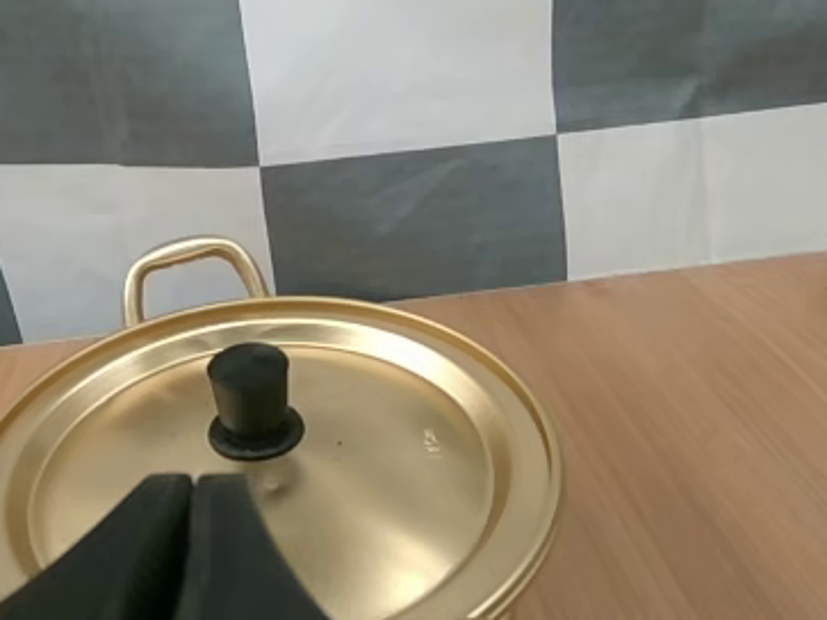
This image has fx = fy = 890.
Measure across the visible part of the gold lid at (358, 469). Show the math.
Actual size ~ 16.4 cm
Opposite edges: (16, 406), (556, 506)
Size in pixels = sqrt((556 - 16)**2 + (506 - 406)**2) = 549 px
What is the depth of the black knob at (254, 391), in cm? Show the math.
Actual size ~ 3.3 cm
Opposite edges: (253, 344), (257, 458)
Size in pixels = sqrt((257 - 253)**2 + (458 - 344)**2) = 114 px
Distance from the camera = focal length * actual size / size in pixels = 890 * 3.3 / 114 = 25.8 cm
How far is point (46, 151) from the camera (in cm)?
45.9
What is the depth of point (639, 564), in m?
0.33
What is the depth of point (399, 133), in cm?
46.0
